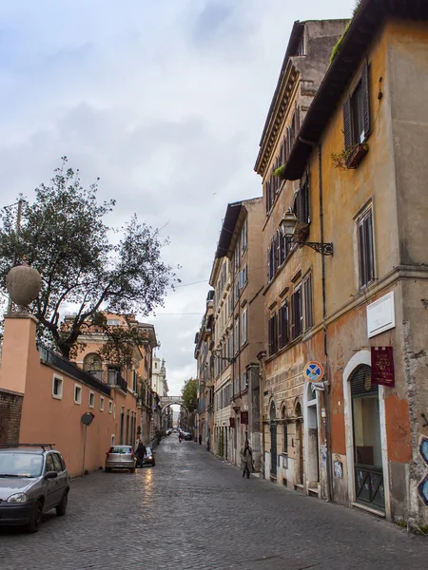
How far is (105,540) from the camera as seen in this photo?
9938mm

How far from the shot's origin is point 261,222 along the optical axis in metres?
34.5

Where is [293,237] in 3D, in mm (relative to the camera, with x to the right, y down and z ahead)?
(2576, -1527, 19562)

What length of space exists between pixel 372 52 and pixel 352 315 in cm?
598

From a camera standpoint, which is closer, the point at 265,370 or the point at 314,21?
the point at 314,21

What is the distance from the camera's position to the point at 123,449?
32312mm

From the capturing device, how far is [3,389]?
53.9 feet

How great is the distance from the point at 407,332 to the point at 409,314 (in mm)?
331

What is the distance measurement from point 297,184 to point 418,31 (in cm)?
849

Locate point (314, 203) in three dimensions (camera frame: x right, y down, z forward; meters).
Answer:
(3.03, -2.45, 18.20)

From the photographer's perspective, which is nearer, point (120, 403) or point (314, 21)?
point (314, 21)

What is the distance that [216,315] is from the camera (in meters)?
56.7

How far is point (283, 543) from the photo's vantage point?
31.9 ft

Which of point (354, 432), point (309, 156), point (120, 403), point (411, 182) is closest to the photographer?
point (411, 182)

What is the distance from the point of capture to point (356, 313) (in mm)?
14070

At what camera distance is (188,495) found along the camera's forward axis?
18.1m

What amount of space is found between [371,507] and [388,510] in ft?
4.31

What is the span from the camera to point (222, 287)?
5000 centimetres

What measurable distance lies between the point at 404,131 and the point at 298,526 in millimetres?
8106

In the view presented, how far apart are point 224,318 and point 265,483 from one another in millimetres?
24291

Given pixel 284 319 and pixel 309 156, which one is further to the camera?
pixel 284 319

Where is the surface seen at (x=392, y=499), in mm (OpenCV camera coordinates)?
(3389, 4076, 11461)

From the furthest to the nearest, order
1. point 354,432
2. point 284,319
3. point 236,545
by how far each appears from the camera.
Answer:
point 284,319 → point 354,432 → point 236,545
